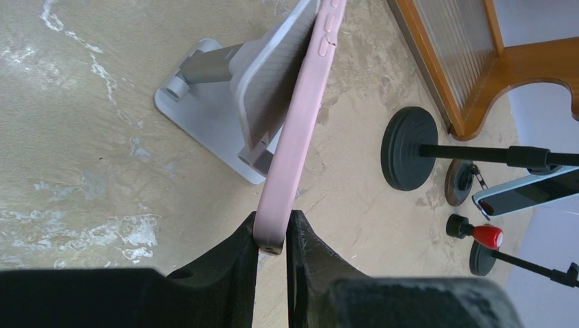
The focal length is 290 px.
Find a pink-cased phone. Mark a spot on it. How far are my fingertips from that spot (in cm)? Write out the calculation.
Where the fingertips would meet: pixel (278, 216), depth ≈ 14.8 cm
Pink-cased phone: pixel (284, 174), depth ≈ 11.1 cm
Forward = object depth − fingertip depth = 11.1 − 14.8 = -3.7 cm
Right of the fingertips ≈ 0.4 cm
Down from the fingertips ≈ -2.2 cm
Distance = √(forward² + right² + down²) = √((-3.7)² + 0.4² + (-2.2)²) = 4.3 cm
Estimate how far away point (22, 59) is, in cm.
15.9
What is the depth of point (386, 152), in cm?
35.6
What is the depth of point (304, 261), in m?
0.083
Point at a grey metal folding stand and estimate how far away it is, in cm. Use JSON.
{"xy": [246, 85], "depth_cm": 10.4}
